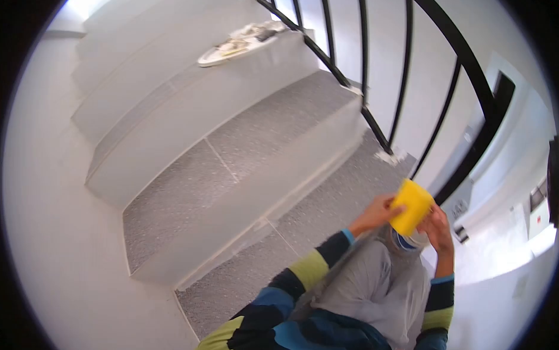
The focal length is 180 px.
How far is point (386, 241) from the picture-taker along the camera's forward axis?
25.37 inches

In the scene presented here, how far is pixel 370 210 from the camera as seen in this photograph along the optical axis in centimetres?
38.5

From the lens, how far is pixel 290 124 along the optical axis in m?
0.540

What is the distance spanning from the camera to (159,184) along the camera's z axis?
1.734 feet

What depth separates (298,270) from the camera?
373 millimetres

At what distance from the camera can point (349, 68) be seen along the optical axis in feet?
1.764

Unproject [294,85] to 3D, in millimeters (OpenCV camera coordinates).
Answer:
(60, -355, 662)

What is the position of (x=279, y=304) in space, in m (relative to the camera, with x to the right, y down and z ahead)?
(0.000, 0.246, 0.284)

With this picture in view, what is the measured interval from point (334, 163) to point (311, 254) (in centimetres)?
37.8

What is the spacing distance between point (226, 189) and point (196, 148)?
0.231 m

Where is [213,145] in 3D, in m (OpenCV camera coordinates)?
(-0.213, -0.096, 0.563)

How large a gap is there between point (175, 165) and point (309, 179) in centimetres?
47.2

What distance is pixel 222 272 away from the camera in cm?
52.9

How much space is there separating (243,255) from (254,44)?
2.335ft

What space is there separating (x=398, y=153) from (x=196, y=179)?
2.450ft

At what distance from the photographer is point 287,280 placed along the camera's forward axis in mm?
362

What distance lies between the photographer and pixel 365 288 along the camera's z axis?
465 millimetres
